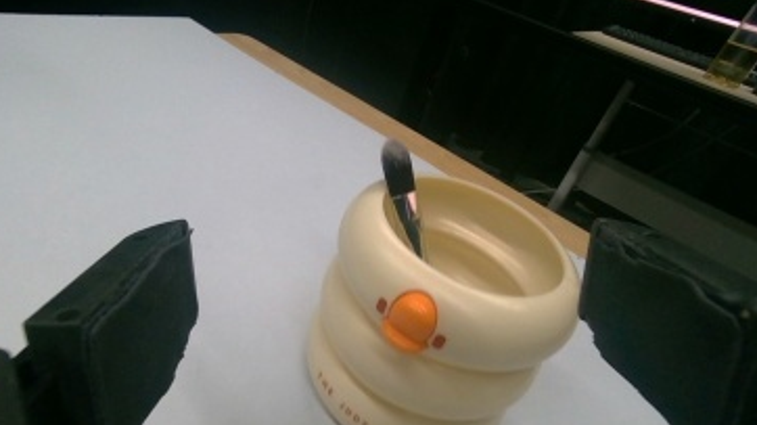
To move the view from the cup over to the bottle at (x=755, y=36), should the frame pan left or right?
Right
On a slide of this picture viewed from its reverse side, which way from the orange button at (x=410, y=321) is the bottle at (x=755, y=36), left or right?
Left
